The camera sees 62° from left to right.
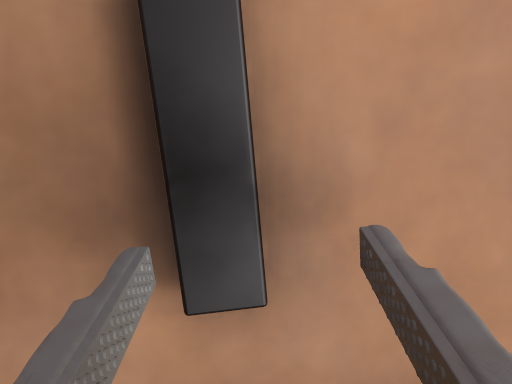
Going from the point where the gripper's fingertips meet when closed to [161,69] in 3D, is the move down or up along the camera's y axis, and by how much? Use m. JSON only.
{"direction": "up", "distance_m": 0.068}

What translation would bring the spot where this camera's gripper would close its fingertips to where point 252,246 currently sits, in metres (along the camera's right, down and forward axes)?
(-0.001, -0.003, 0.002)

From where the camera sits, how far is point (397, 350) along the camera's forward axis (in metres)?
0.22

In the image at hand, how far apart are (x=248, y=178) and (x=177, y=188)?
27mm

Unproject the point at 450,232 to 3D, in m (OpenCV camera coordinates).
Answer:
(0.092, 0.019, 0.201)

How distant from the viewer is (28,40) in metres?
0.17

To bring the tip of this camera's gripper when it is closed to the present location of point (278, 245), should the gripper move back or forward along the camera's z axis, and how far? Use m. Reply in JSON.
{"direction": "forward", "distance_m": 0.030}

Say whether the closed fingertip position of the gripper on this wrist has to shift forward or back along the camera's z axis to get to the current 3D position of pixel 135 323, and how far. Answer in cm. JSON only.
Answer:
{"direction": "back", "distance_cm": 2.6}

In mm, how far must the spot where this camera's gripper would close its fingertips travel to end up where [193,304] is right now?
33

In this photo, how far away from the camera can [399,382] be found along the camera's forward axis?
222 millimetres

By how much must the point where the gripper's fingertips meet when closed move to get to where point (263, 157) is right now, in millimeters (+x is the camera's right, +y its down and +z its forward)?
(3, -40, 18)

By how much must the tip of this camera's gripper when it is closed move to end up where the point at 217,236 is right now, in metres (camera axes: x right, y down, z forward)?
(-0.015, -0.008, -0.001)

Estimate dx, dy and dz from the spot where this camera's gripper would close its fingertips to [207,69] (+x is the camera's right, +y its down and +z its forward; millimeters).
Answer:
(-17, -68, -17)

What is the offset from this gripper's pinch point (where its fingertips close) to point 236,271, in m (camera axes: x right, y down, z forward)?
(-0.008, 0.007, 0.004)

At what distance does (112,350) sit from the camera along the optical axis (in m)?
0.12

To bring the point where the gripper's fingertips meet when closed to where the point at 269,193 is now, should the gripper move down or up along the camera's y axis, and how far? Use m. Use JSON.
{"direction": "up", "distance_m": 0.024}

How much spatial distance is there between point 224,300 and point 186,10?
0.362ft

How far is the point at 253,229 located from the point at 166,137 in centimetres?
4.8

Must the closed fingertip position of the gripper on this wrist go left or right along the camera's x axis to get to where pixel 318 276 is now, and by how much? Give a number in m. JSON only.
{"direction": "right", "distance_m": 0.030}

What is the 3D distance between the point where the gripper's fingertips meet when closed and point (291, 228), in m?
0.03
